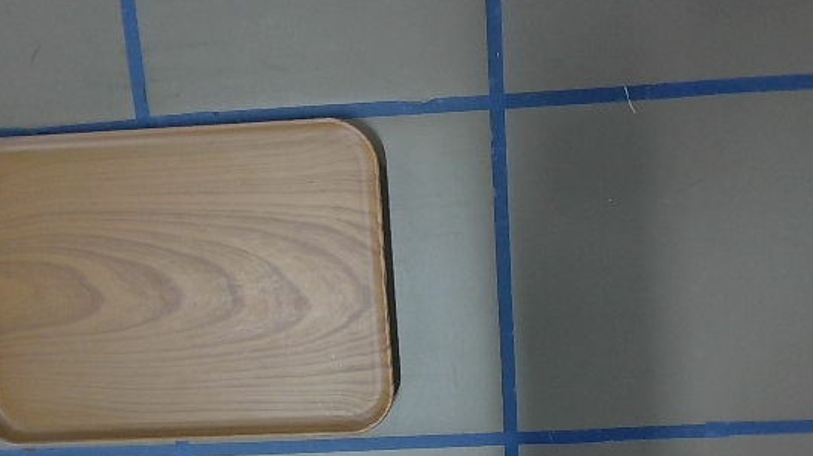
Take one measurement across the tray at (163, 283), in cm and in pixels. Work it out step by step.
Real span ~ 22.5 cm
Edges: (159, 130), (176, 436)
Span in pixels = sqrt((176 - 159)**2 + (436 - 130)**2) = 306 px
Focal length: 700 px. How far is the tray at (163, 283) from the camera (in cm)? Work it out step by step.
Distance from the camera = focal length * real span / span in pixels = 700 * 22.5 / 306 = 51.5 cm
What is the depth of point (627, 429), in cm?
50.4
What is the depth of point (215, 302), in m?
0.502
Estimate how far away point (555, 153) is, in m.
0.475
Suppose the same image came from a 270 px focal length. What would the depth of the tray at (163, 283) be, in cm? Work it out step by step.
Distance from the camera = focal length * real span / span in pixels = 270 * 22.5 / 306 = 19.9 cm
